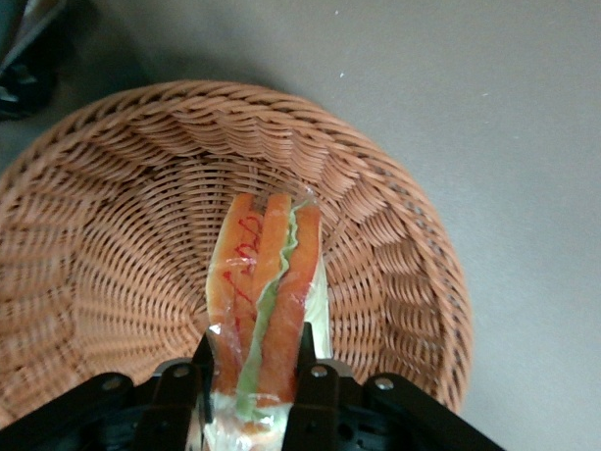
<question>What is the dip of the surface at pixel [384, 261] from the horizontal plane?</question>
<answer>61°</answer>
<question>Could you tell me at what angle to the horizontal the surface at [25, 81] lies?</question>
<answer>77°</answer>
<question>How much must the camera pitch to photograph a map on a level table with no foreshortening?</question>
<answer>12°</answer>
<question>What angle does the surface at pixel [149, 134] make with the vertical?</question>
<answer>28°</answer>
